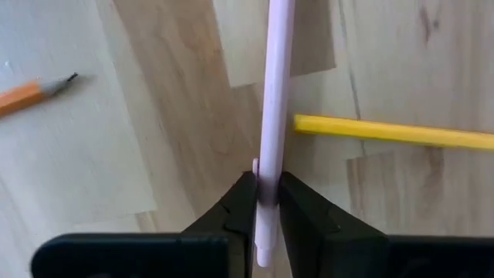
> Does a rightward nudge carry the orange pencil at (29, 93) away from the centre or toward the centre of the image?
toward the centre
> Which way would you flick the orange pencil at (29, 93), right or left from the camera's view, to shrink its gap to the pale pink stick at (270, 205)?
right
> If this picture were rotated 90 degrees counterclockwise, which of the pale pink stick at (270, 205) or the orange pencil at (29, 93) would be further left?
the orange pencil
